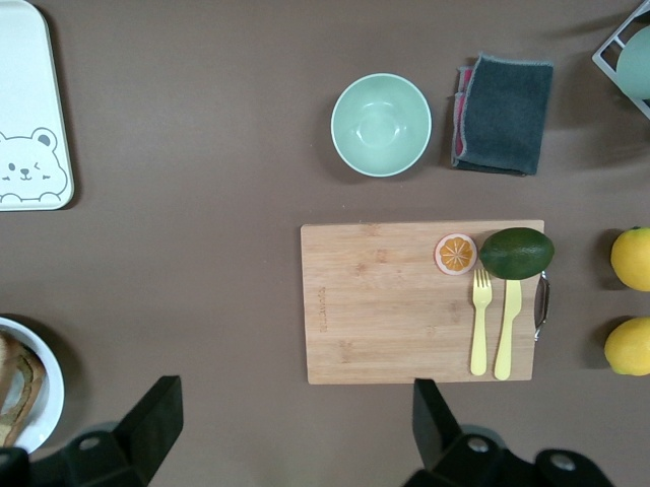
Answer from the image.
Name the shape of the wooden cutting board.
Rectangular

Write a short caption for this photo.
Kitchen items on a brown tabletop

How much distance separates the camera from the tray at (30, 102)? A rough figure will do.
The camera is 532 millimetres from the tray at (30, 102).

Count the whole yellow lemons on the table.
There are two yellow lemons.

What depth would a depth sensor at the camera report for the board at (386, 303)? A rough figure will do.
I'd say 560 millimetres.

